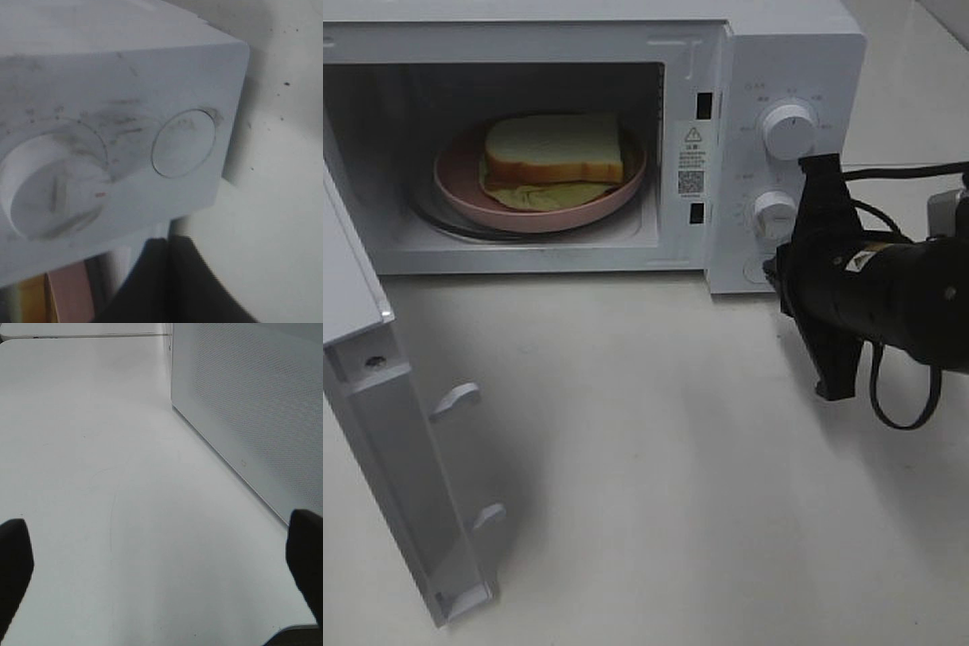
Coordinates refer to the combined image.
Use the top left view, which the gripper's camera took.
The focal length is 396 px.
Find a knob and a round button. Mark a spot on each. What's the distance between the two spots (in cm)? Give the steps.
Knob: at (55, 191), depth ~ 13.4 cm
Round button: at (183, 143), depth ~ 17.8 cm
Gap in the image plane ~ 4.9 cm
Depth gap = 17.8 - 13.4 = 4.4 cm
Straight-line distance = sqrt(gap in the image plane**2 + depth gap**2) = sqrt(4.9**2 + 4.4**2) = 6.6 cm
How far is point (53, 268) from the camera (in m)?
0.175
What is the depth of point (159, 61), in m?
0.151
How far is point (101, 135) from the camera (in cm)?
15.2
